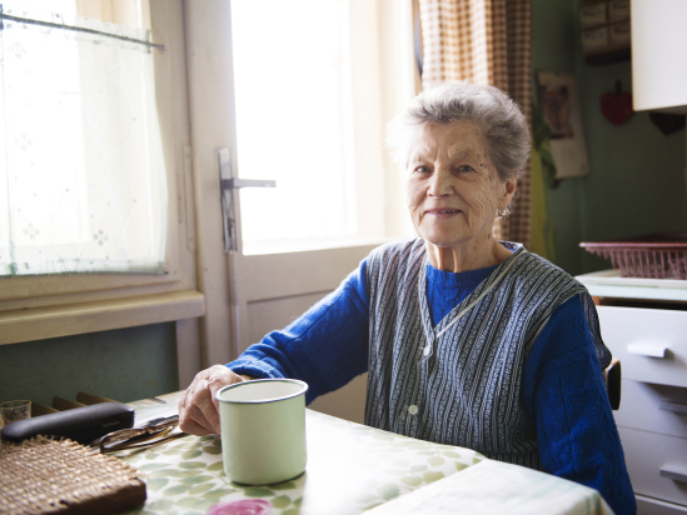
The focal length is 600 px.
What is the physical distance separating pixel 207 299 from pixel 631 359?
1168mm

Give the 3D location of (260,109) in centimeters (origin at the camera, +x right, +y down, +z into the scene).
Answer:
(-25, -45, 180)

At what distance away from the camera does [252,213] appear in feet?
5.93

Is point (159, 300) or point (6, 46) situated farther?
point (159, 300)

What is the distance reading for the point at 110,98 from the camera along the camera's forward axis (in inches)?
51.9

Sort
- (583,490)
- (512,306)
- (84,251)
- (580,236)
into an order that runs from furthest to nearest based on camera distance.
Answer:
1. (580,236)
2. (84,251)
3. (512,306)
4. (583,490)

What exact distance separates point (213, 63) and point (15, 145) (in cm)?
51

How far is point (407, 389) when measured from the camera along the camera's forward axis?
44.9 inches

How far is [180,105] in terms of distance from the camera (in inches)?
57.3

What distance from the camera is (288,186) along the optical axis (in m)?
1.90

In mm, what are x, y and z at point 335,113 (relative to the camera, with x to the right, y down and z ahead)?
(-26, -494, 2043)

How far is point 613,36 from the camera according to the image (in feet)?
8.16

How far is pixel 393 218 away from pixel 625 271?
0.78 m

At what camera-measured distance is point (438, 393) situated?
109cm

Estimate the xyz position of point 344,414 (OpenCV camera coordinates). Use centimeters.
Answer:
(0, 49, 187)

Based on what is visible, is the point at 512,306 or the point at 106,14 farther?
the point at 106,14

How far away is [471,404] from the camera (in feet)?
3.40

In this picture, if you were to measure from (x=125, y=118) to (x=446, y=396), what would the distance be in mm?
922

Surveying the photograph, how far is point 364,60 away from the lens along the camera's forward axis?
2.08 meters

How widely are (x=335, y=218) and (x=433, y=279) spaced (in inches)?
36.3

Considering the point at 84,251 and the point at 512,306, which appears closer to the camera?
the point at 512,306

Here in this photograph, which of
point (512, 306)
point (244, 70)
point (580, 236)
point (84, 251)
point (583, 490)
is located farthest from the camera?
point (580, 236)

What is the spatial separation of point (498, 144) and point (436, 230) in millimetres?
206
